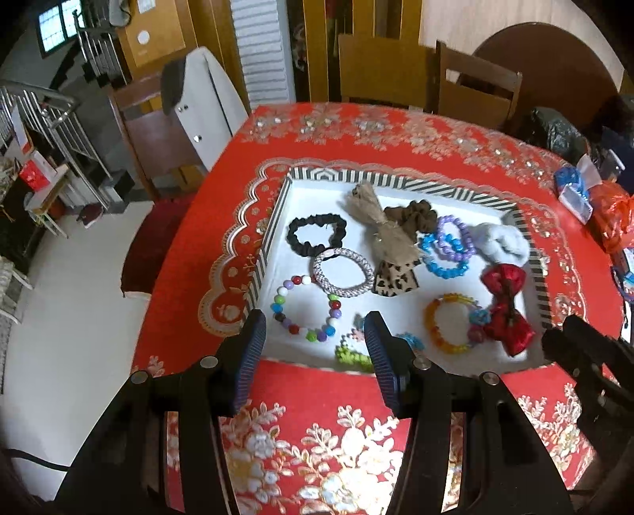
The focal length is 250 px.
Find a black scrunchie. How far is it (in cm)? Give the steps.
Location: (304, 249)
Opposite edges: (286, 238), (345, 232)
Size in the image = sqrt((345 - 286)**2 + (238 - 232)**2) = 59 px
Actual size ~ 6.6 cm
Distance from the camera = focal length * actual size / size in the image = 250 * 6.6 / 59 = 28.0 cm
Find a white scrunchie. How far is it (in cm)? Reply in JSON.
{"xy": [503, 244], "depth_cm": 22.6}
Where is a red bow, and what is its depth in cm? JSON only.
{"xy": [507, 326], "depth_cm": 19.7}
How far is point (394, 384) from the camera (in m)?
0.071
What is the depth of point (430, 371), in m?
0.072
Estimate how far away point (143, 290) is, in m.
0.611
